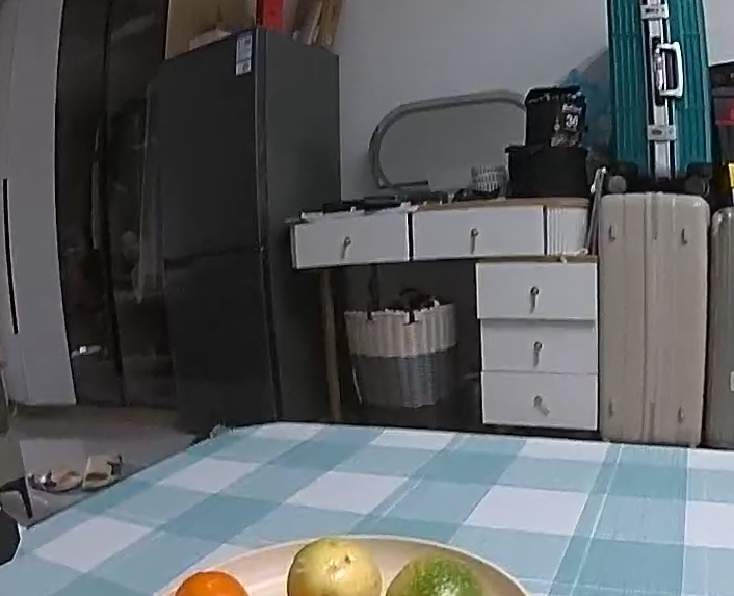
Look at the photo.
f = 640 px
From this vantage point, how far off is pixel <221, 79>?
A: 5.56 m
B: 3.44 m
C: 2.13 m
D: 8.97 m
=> C
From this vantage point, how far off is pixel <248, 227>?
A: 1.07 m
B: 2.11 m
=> B
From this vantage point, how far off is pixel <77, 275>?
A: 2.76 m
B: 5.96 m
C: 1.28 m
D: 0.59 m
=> A
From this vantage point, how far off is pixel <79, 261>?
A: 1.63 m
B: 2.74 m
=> B
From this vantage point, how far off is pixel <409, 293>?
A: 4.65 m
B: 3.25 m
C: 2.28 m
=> C
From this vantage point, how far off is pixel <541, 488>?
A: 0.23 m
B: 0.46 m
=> B
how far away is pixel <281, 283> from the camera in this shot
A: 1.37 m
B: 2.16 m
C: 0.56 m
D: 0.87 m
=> B
